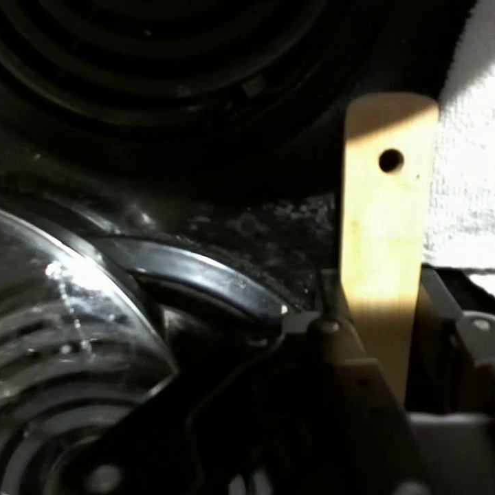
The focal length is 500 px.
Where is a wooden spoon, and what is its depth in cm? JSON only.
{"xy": [387, 227], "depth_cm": 14.9}
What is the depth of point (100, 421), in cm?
20.0
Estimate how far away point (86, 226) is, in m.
0.20
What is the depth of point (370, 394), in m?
0.09
